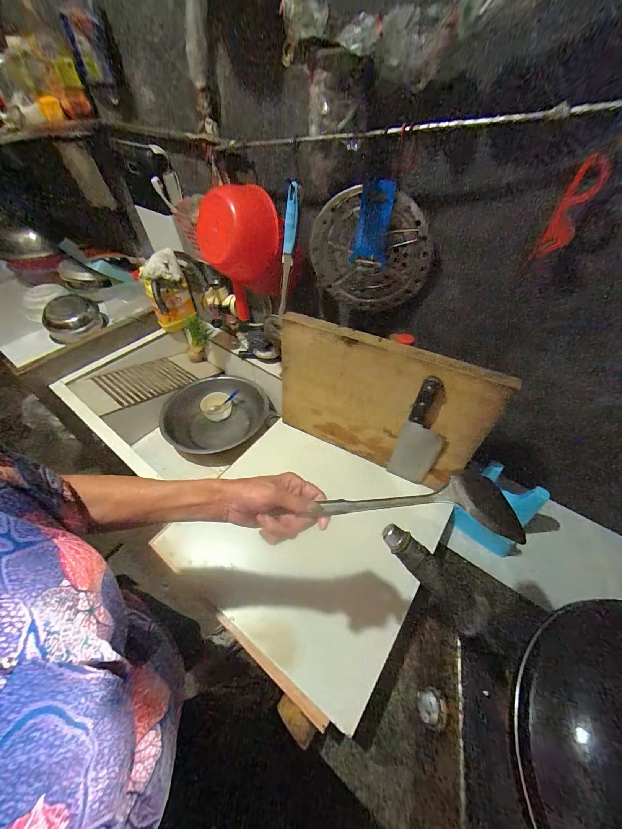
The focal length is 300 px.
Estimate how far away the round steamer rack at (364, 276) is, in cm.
57.7
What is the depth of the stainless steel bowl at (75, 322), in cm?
119.5
